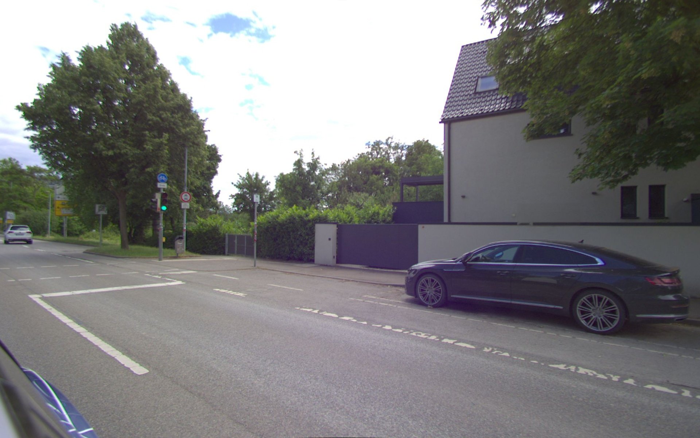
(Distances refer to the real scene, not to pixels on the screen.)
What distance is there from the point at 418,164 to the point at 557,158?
5651 cm

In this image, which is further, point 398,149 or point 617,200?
point 398,149

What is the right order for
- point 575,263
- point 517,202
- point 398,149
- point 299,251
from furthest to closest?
point 398,149 → point 299,251 → point 517,202 → point 575,263

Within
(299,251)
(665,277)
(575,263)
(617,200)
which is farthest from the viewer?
(299,251)

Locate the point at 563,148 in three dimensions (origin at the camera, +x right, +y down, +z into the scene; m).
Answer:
(8.38, -2.59, 13.89)

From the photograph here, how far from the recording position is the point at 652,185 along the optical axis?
12.6 meters

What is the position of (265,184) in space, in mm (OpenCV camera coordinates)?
(-12990, -5215, 59523)

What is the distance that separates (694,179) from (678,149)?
7.32 metres

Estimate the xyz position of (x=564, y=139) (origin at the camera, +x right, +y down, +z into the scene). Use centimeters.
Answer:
(840, -289, 1390)

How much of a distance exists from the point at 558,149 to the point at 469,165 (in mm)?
3346

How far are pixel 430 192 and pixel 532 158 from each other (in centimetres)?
2951

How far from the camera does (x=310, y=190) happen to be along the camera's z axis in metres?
46.5

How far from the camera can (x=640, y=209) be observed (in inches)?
499

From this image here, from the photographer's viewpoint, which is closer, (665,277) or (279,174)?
(665,277)

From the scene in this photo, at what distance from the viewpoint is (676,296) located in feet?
16.6

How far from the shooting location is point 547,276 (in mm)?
6011

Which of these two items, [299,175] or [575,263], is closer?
[575,263]

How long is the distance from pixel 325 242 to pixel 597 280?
36.0 feet

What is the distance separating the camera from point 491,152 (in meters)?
15.2

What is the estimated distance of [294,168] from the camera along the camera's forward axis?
44868 millimetres

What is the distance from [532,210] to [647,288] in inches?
389

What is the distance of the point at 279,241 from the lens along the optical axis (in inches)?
770

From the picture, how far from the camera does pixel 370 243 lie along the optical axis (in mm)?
14343
